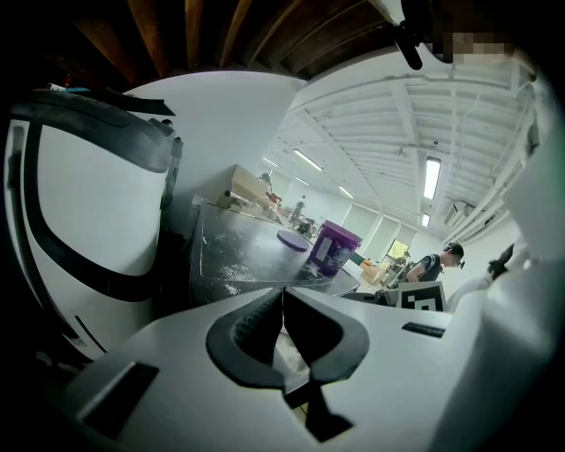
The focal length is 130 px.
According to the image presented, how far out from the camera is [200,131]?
1.03 m

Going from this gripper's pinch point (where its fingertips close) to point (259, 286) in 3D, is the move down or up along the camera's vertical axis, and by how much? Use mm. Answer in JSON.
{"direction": "down", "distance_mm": 69}

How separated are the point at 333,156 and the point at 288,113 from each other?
72.52 inches

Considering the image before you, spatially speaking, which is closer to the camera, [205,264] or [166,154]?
[205,264]

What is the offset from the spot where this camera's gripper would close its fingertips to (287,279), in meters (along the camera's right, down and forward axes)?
(0.008, 0.082, 0.201)

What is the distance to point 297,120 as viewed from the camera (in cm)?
239.4

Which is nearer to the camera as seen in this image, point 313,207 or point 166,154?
point 166,154

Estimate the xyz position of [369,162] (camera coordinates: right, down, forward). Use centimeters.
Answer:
(208.5, -143.8, 265.3)

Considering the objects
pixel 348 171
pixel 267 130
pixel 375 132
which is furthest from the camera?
pixel 348 171

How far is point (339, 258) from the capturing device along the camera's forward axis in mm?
435

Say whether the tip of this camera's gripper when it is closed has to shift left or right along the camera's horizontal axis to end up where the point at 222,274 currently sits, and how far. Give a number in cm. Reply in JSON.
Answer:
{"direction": "left", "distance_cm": 11.5}

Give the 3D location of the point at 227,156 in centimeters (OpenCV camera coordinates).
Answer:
(-57.1, -71.8, 128.5)

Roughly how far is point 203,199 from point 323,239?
1.14 meters

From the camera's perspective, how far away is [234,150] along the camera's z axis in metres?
1.29

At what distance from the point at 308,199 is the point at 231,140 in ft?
14.63

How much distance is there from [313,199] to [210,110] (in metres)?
4.77

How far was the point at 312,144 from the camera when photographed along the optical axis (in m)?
3.11

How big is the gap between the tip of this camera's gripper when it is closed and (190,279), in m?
0.17

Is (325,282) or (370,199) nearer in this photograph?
(325,282)

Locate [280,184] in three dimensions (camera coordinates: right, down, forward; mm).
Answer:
(-25, -1590, 5328)

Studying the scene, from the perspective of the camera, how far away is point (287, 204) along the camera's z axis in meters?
5.49

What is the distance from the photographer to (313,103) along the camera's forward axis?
1.70 m

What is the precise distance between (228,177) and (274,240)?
1188mm

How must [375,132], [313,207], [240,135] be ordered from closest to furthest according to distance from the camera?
[240,135] → [375,132] → [313,207]

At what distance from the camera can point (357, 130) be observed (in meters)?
1.85

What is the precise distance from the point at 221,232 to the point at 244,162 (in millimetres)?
1288

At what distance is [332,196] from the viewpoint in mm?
5021
